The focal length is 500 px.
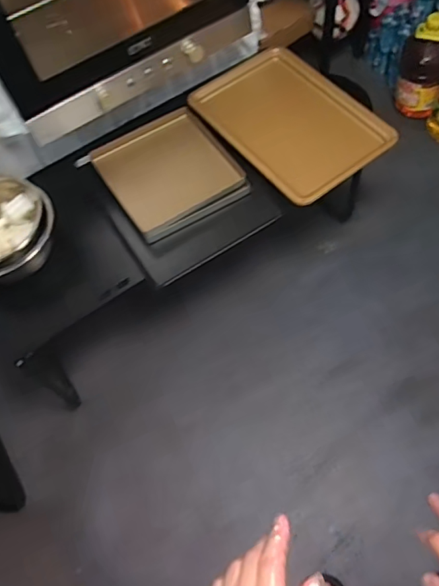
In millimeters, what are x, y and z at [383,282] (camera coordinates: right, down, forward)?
(566, -36, 1691)

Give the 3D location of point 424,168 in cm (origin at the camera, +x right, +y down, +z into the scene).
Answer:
(75.2, -45.6, 179.1)

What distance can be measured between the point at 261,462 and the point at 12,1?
1.764 m

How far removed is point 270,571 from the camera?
0.353m

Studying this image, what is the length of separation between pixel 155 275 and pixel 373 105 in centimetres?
142.6

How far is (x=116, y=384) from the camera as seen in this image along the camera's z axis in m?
1.458

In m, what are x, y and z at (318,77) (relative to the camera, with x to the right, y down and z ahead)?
(0.296, -0.642, 1.463)

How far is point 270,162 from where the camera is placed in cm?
129.1

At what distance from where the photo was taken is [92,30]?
193.1 centimetres

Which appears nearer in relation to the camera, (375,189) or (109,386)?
(109,386)

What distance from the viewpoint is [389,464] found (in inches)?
53.02

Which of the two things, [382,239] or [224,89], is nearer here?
[224,89]

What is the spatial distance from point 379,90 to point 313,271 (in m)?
0.982

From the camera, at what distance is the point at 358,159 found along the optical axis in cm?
129.1

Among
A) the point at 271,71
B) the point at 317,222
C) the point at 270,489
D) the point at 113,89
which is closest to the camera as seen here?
the point at 113,89

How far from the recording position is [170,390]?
1.459 m

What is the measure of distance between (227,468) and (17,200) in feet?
2.892

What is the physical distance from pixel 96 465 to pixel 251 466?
0.436 metres

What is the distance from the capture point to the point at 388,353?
158.0cm

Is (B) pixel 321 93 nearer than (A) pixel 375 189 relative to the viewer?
Yes

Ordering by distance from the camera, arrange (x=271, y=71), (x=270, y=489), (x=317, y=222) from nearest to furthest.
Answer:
(x=270, y=489)
(x=271, y=71)
(x=317, y=222)

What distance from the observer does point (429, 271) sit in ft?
5.601

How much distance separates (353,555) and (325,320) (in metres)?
0.684
